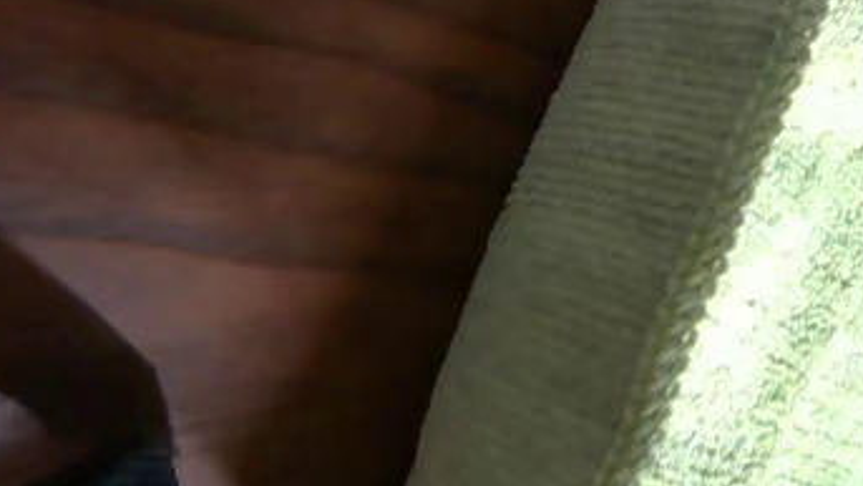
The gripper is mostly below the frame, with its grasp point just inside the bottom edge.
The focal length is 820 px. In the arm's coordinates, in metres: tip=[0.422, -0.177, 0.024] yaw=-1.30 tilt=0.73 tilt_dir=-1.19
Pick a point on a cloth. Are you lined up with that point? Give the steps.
Cloth: pixel (768, 293)
Going straight down, the gripper lands at: (528, 467)
Error right in the picture ≈ 0.093 m
Error up in the picture ≈ -0.022 m, after correcting for the viewing angle (in raw pixels, the point is above the landing spot)
Picture right, in the arm's axes = (cos(yaw), sin(yaw)) = (cos(-1.30), sin(-1.30)) = (0.267, -0.964)
Picture up, in the arm's axes = (-sin(yaw), cos(yaw)) = (0.964, 0.267)
Move = error right × picture right + error up × picture up = 0.093 × (0.267, -0.964) + (-0.022) × (0.964, 0.267) = (0.004, -0.096) m
Target = tip + move = (0.422, -0.177) + (0.004, -0.096) = (0.426, -0.273) m
Distance to move = √(0.004² + (-0.096)²) = 0.096 m
Lined up (within 0.02 m)? 0.096 ≥ 0.02, so no
